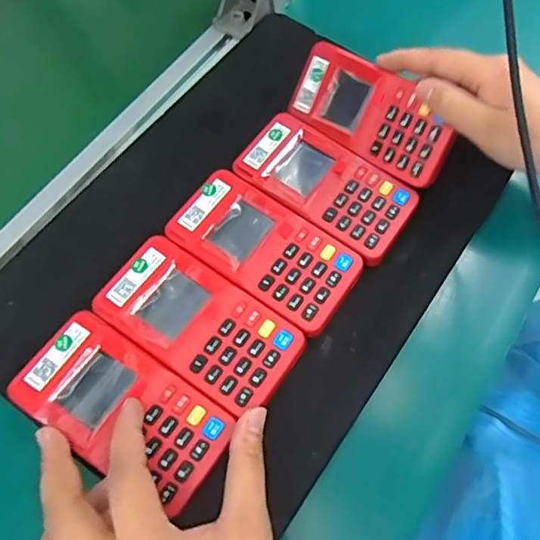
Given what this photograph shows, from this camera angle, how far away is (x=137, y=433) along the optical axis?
0.934ft

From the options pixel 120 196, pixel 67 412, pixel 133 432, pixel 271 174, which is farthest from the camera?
pixel 120 196

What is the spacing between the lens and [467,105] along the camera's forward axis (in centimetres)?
30.0

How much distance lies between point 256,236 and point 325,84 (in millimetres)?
121

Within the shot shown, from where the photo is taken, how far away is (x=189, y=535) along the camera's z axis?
259 mm

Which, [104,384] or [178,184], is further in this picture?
[178,184]

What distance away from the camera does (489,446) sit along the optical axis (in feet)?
1.08

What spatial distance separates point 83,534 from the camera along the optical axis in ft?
0.87

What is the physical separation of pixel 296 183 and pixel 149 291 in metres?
0.12

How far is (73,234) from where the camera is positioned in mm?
394

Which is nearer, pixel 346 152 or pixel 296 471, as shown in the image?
pixel 296 471

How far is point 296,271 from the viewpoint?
335 mm

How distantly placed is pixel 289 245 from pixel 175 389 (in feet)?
0.36

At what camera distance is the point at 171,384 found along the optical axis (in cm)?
32.0

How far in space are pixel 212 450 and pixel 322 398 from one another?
70 mm

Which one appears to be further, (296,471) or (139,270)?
(139,270)

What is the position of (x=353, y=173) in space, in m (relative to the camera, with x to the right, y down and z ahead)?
(0.059, -0.068, 0.355)

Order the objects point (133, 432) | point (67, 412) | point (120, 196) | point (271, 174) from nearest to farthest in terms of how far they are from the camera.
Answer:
point (133, 432)
point (67, 412)
point (271, 174)
point (120, 196)

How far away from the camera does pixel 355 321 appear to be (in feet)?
1.11

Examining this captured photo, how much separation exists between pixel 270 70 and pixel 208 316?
219mm

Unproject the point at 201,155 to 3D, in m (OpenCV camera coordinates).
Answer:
(-0.051, -0.091, 0.420)

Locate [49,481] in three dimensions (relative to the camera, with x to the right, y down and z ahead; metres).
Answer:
(-0.105, 0.103, 0.286)

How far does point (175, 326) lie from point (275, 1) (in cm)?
29.1
